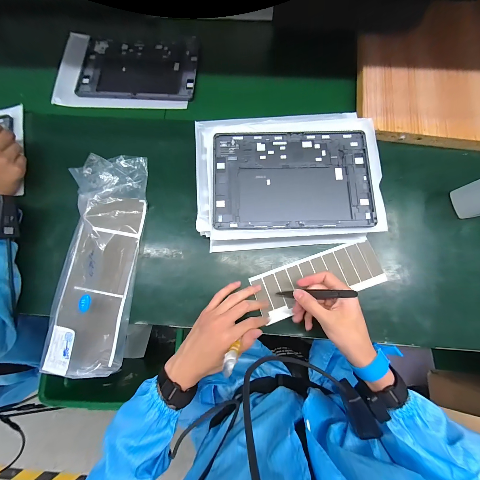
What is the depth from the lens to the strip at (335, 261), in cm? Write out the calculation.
Edge pixels: (257, 299), (376, 254)
Real size across the view: about 21.6 cm
Size in pixels = sqrt((376 - 257)^2 + (299 - 254)^2) = 127 px
Focal length: about 220 px
Depth = focal length * real size / size in pixels = 220 * 21.6 / 127 = 37.4 cm
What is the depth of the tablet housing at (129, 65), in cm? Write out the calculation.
Edge pixels: (81, 65), (196, 69)
Real size across the view: about 25.4 cm
Size in pixels = sqrt((196 - 81)^2 + (69 - 65)^2) = 115 px
Depth = focal length * real size / size in pixels = 220 * 25.4 / 115 = 48.6 cm
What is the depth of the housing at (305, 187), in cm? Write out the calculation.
Edge pixels: (212, 182), (371, 179)
Real size across the view: about 26.0 cm
Size in pixels = sqrt((371 - 212)^2 + (182 - 179)^2) = 159 px
Depth = focal length * real size / size in pixels = 220 * 26.0 / 159 = 36.0 cm
